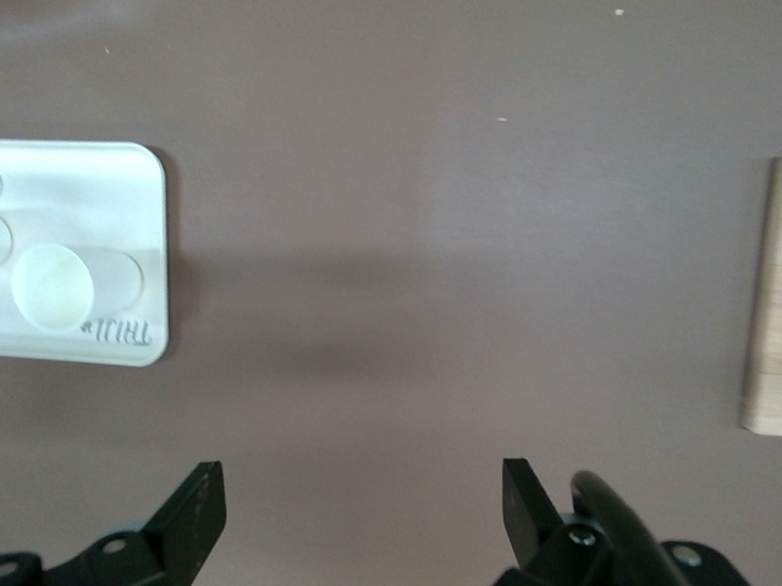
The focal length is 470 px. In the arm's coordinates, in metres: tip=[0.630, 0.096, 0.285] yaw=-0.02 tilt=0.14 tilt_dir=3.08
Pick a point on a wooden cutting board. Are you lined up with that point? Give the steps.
Wooden cutting board: at (764, 372)
Where the gripper would land: (423, 324)
Offset right in the picture ≈ 0.296 m
Offset up in the picture ≈ -0.036 m
Picture right, in the arm's axes = (cos(yaw), sin(yaw)) = (cos(-0.02), sin(-0.02)) = (1.000, -0.020)
Picture up, in the arm's axes = (-sin(yaw), cos(yaw)) = (0.020, 1.000)
Move = offset right * picture right + offset up * picture up = 0.296 * (1.000, -0.020) + (-0.036) * (0.020, 1.000) = (0.295, -0.042) m
Goal = tip + move = (0.630, 0.096) + (0.295, -0.042) = (0.925, 0.054) m
Distance to move = sqrt(0.295^2 + (-0.042)^2) = 0.298 m
Lined up (within 0.02 m)? 0.298 >= 0.02, so no
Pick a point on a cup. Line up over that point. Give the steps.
Cup: at (64, 286)
Where the gripper would land: (423, 324)
Offset right in the picture ≈ -0.326 m
Offset up in the picture ≈ 0.040 m
Picture right, in the arm's axes = (cos(yaw), sin(yaw)) = (cos(-0.02), sin(-0.02)) = (1.000, -0.020)
Picture up, in the arm's axes = (-sin(yaw), cos(yaw)) = (0.020, 1.000)
Move = offset right * picture right + offset up * picture up = -0.326 * (1.000, -0.020) + 0.040 * (0.020, 1.000) = (-0.325, 0.047) m
Goal = tip + move = (0.630, 0.096) + (-0.325, 0.047) = (0.305, 0.143) m
Distance to move = sqrt((-0.325)^2 + 0.047^2) = 0.328 m
Lined up to begin with (within 0.02 m)? 0.328 >= 0.02, so no
